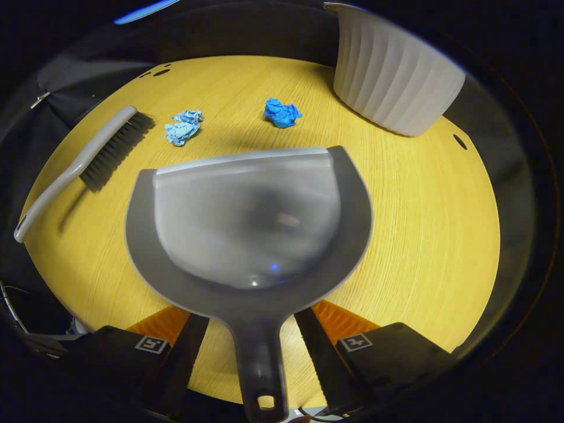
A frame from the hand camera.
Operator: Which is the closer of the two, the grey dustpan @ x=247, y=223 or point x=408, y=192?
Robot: grey dustpan @ x=247, y=223
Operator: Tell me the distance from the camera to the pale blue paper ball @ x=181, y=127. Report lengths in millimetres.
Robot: 178
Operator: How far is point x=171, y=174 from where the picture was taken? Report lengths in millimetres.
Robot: 164
